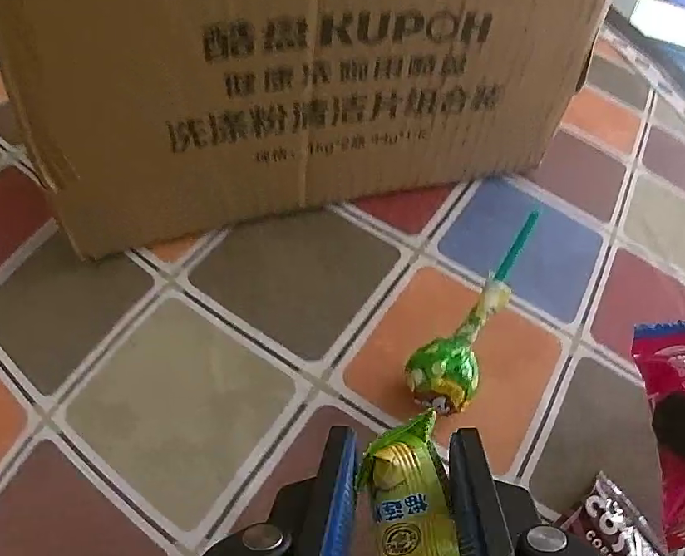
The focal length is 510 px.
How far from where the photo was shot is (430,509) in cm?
10.4

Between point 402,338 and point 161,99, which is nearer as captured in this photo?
point 161,99

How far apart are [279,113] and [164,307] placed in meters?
0.086

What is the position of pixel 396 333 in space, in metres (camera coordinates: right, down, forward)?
(0.020, 0.021, 0.191)

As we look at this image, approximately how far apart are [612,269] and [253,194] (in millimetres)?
167

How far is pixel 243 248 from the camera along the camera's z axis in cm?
21.2

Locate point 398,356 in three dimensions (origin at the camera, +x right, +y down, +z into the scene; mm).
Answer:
(20, 29, 186)

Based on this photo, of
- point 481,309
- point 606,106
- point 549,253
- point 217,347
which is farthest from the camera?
point 606,106

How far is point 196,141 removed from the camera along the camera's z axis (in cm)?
17.3

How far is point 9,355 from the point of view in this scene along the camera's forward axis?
175 mm

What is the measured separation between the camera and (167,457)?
157mm

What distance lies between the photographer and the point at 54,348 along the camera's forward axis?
0.179 m

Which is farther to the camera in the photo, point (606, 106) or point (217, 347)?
point (606, 106)

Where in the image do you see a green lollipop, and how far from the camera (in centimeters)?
(443, 372), 15.7 centimeters

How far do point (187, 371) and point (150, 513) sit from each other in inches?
2.08

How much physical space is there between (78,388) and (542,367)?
0.582 ft

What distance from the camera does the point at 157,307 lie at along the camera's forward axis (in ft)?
0.634

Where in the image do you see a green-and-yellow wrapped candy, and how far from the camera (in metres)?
(410, 514), 0.106 metres

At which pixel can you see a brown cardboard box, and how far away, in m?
[293,31], 0.151 m

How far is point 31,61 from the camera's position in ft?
0.406
